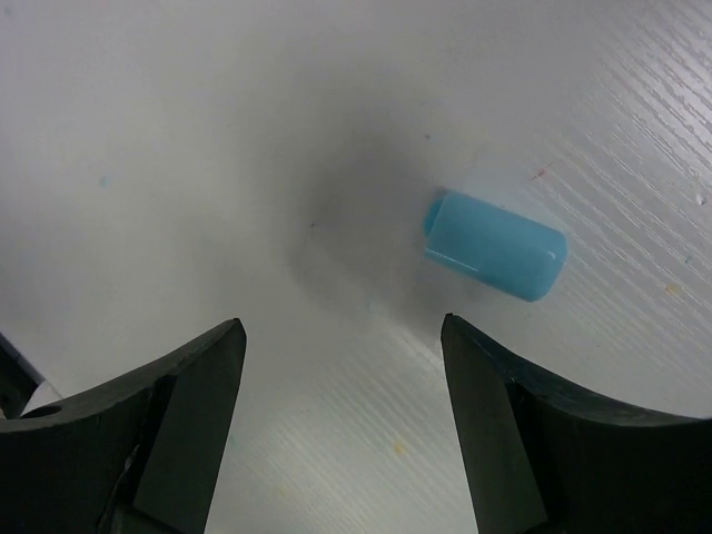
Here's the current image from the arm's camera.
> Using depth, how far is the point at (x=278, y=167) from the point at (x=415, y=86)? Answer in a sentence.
The actual distance between the point at (x=278, y=167) and the point at (x=415, y=86) is close to 5.9 cm.
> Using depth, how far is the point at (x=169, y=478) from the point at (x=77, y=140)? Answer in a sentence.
The actual distance between the point at (x=169, y=478) and the point at (x=77, y=140) is close to 17.6 cm.
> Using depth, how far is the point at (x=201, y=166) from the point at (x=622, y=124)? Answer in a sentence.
The actual distance between the point at (x=201, y=166) and the point at (x=622, y=124) is close to 15.1 cm.
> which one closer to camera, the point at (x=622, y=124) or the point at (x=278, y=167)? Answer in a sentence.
Measured from the camera, the closer of the point at (x=622, y=124) and the point at (x=278, y=167) is the point at (x=622, y=124).
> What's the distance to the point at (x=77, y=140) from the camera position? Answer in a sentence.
In this image, the depth of the point at (x=77, y=140) is roughly 20.0 cm.
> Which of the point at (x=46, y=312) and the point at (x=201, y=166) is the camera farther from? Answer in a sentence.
Of the point at (x=46, y=312) and the point at (x=201, y=166), the camera is farther from the point at (x=46, y=312).
